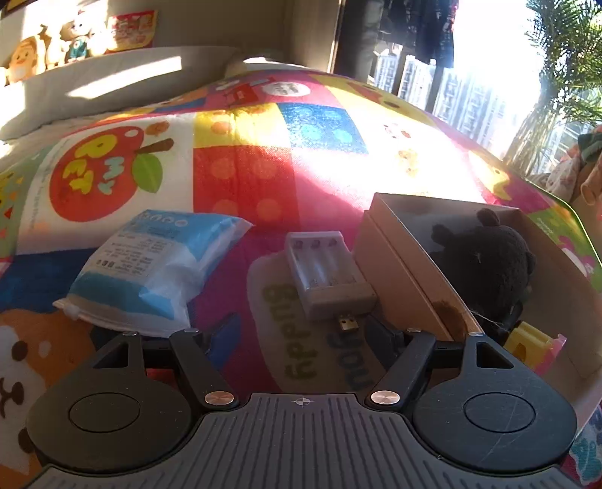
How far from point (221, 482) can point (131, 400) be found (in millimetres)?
34

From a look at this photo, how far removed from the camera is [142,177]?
0.749 ft

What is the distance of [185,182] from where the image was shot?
24.0cm

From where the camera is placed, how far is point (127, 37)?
2.793 ft

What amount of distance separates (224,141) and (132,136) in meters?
0.106

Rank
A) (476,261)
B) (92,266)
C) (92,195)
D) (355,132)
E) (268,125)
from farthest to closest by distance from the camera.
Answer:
(355,132), (268,125), (92,195), (476,261), (92,266)

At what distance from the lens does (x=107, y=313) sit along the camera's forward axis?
0.119 meters

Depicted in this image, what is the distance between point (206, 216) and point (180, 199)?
70 mm

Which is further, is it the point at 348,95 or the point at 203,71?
the point at 203,71

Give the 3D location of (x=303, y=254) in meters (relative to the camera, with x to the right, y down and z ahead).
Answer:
(0.001, 0.004, 0.212)

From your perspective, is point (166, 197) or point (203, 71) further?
point (203, 71)

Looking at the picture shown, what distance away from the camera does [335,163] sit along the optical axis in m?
0.293

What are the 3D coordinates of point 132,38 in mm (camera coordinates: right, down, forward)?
(-803, -998, 864)

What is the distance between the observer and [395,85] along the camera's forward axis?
290.3cm

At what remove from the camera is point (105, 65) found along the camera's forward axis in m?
0.789

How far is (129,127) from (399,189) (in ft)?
1.066

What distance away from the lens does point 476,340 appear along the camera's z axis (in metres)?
0.081

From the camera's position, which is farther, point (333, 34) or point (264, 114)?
point (333, 34)

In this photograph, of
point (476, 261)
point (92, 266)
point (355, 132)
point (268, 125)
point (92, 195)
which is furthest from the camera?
point (355, 132)

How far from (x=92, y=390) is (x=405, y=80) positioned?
12.043 ft

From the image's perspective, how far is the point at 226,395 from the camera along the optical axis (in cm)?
6.2

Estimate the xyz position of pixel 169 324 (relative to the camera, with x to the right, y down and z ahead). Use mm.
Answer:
(-63, 36, 119)

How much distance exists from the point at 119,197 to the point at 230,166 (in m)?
0.112
